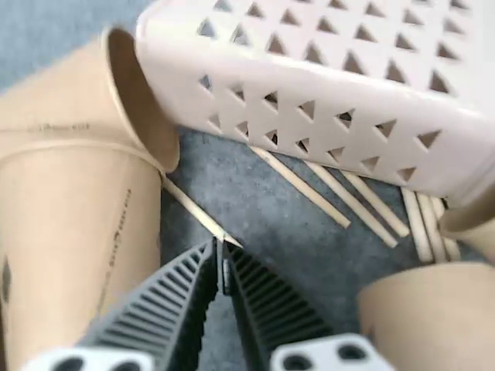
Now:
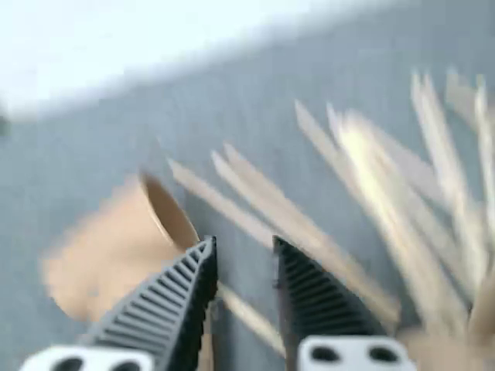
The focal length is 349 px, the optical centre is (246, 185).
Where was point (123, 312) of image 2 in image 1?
on the gripper
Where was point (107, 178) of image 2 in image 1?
[38, 25]
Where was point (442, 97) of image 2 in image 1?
out of view
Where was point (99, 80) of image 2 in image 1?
out of view
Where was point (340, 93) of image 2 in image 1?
out of view
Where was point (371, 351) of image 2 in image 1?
on the gripper
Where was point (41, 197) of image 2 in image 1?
out of view
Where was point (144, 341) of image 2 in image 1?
on the gripper
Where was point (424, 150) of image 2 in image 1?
hidden
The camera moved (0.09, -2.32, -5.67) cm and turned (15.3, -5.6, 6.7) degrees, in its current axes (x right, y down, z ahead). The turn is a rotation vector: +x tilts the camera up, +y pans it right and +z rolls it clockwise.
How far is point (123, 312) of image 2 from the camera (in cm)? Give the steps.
Same point in image 1: it moves with the camera, so can't triangulate
Depth by eye ≈ 9.0 cm
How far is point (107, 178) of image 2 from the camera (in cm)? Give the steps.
Same point in image 1: (38, 25)
Lens distortion: small
Corrected for the turn = (38, 25) rotated by (-15.3, 5.6, -6.7) degrees = (84, 152)
Shift in y = 152 - 178 = -26 px
Pixels from centre = 152 - 185 = -33 px
Depth = (focal length · move down - pixels from centre · move ahead) / shift = (349 · (-2.32) - (-33) · (-5.67)) / (-26) = (-809.68 - 187.11) / (-26) = -996.79 / (-26) = 38.3 cm
